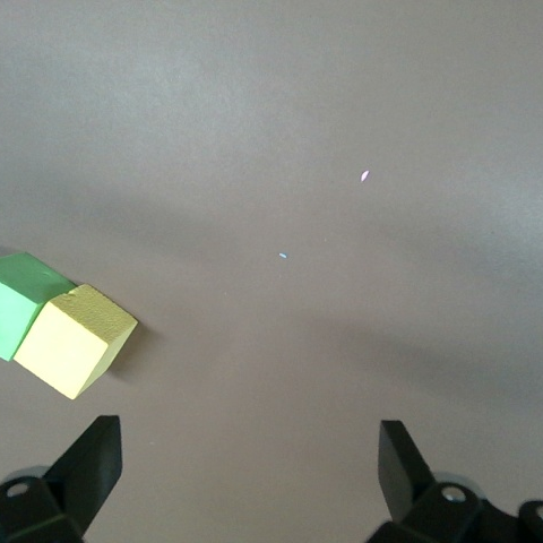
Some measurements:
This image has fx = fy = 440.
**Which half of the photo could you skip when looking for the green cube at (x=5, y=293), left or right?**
right

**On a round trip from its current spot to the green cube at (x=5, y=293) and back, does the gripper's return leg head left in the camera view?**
no

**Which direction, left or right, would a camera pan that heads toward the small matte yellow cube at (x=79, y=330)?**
left

